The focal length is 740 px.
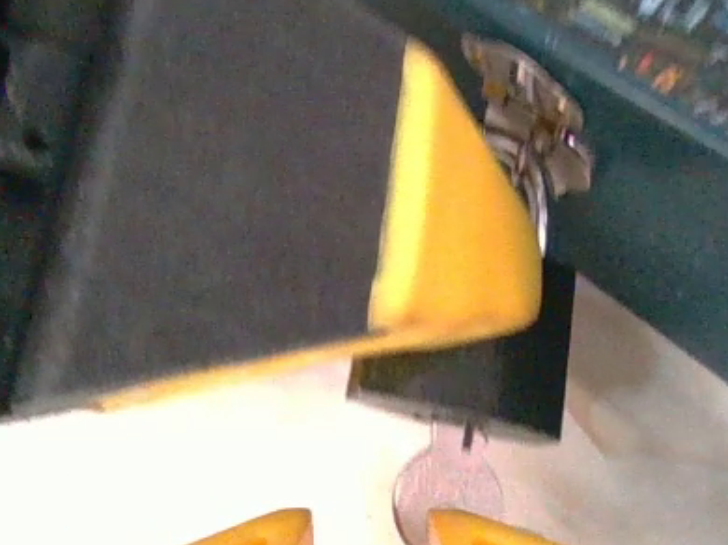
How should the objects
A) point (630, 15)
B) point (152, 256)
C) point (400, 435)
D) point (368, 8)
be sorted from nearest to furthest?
point (152, 256)
point (630, 15)
point (368, 8)
point (400, 435)

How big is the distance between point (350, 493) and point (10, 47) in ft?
0.362

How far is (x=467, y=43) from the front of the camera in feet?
0.376

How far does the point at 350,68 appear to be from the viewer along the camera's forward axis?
0.085 metres

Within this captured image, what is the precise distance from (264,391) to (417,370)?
0.066 meters

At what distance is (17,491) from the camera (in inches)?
6.72

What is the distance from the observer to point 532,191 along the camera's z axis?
13.0 cm

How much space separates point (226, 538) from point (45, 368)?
2.8 cm

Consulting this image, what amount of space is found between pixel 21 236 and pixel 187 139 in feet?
0.069

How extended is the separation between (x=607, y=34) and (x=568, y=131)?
18 mm

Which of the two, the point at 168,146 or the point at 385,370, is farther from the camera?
the point at 385,370

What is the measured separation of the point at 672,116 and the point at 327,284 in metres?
0.051

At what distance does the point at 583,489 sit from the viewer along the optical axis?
14.6cm

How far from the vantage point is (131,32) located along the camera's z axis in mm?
76

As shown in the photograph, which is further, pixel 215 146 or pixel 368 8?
pixel 368 8

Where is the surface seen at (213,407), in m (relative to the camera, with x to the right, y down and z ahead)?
(-0.034, 0.031, 0.168)

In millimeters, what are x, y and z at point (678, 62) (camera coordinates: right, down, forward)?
(42, -28, 97)

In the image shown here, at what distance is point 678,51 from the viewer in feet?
0.319

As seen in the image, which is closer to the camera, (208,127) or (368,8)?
(208,127)

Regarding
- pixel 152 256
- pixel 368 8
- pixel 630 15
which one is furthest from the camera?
pixel 368 8

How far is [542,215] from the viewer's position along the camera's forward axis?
0.132 metres

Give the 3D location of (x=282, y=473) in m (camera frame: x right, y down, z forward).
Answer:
(-0.018, 0.044, 0.159)

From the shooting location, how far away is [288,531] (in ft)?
0.271
